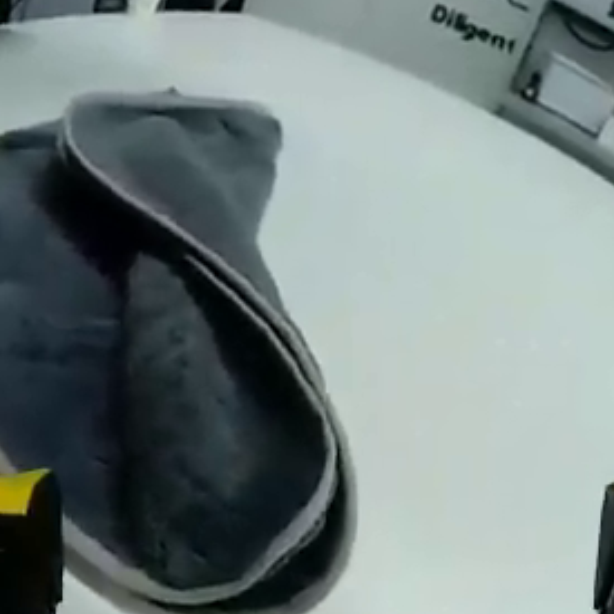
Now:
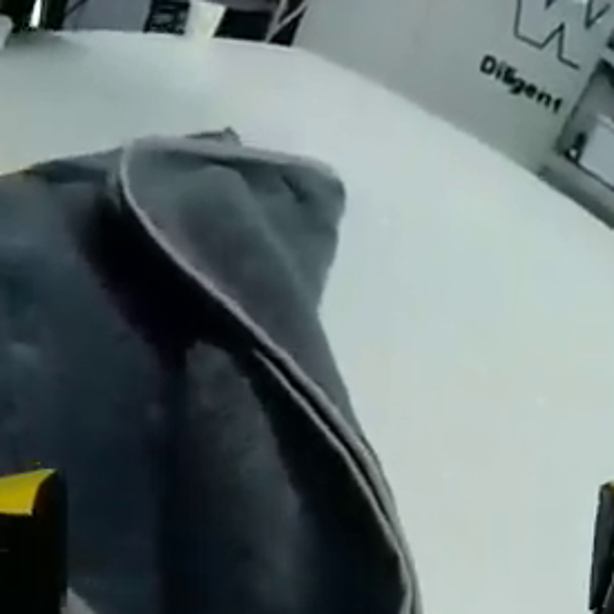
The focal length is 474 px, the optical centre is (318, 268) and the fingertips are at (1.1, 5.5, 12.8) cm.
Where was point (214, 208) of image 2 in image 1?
[152, 149]
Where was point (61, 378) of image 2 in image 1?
[23, 309]
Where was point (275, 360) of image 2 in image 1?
[205, 261]
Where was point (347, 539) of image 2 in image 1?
[280, 415]
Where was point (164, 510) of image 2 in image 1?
[113, 406]
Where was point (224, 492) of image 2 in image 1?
[163, 379]
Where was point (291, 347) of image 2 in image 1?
[220, 249]
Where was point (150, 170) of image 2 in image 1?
[91, 123]
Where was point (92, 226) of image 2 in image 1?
[48, 184]
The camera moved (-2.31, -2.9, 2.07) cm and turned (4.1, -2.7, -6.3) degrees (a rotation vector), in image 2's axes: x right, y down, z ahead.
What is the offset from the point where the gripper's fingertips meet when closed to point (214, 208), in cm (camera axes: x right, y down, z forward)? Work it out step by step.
Same point in image 1: (152, 149)
Lens distortion: too large to triangulate
Depth ≈ 25.5 cm
Right of the camera = (x - centre x) * depth / focal length = (214 - 318) * 25.5 / 474 = -5.6 cm
Down from the camera = (y - centre y) * depth / focal length = (208 - 268) * 25.5 / 474 = -3.2 cm
From the fingertips = (right, down, depth) - fingertips = (-5.6, -3.2, 25.5) - (1.1, 5.5, 12.8) = (-6.7, -8.7, 12.7) cm
Would closing now pinch that exact spot? no
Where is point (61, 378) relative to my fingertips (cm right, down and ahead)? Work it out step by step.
Same point in image 1: (23, 309)
Lens distortion: too large to triangulate
Depth ≈ 17.8 cm
Right of the camera ≈ -11.0 cm
Down from the camera ≈ 4.7 cm
From the fingertips = (right, down, depth) - fingertips = (-11.0, 4.7, 17.8) - (1.1, 5.5, 12.8) = (-12.1, -0.8, 5.0) cm
Would closing now pinch that exact spot? no
